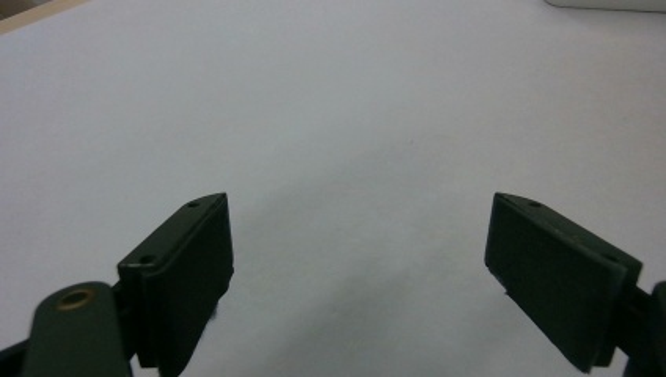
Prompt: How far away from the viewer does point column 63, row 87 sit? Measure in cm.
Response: 24.5

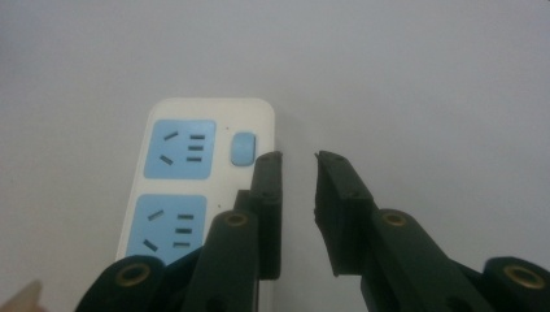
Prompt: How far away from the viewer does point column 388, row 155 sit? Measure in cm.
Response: 17.7

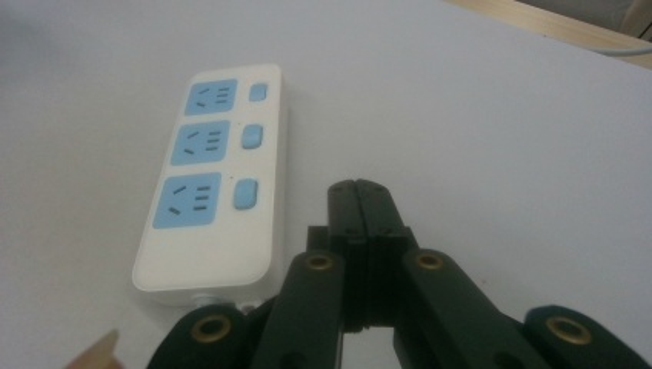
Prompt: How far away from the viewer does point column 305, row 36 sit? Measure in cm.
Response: 32.6

